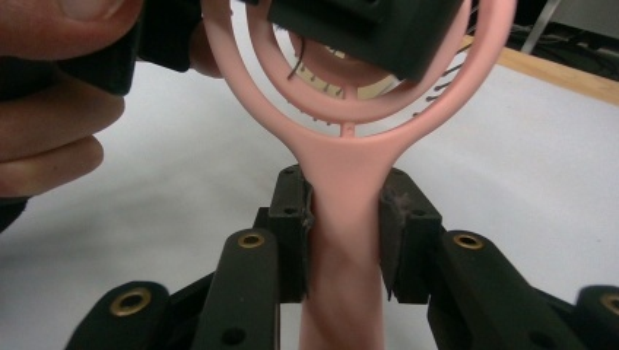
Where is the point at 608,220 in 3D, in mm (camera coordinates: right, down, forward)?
(206, 32, 217)

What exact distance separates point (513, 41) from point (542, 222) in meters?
1.84

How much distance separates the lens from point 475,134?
0.27 metres

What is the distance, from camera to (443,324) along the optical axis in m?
0.07

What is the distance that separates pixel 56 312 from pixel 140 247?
0.169ft

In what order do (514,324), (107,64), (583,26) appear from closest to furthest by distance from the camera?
(514,324) < (107,64) < (583,26)

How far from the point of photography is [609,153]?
0.26m

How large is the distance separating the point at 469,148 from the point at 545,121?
90 millimetres

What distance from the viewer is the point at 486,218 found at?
0.714 feet

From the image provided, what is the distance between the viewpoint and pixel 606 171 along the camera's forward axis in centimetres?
24.8

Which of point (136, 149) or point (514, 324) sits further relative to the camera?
point (136, 149)

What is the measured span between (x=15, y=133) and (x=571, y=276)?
0.28m

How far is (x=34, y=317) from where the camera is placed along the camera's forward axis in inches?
6.73

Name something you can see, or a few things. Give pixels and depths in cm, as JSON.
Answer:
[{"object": "handle", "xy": [343, 212], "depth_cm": 8.0}]

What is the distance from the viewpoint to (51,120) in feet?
0.35

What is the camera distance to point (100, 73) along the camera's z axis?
0.09m

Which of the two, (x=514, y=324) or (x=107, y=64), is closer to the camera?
(x=514, y=324)

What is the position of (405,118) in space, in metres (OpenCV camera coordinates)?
(0.085, -0.049, 0.280)
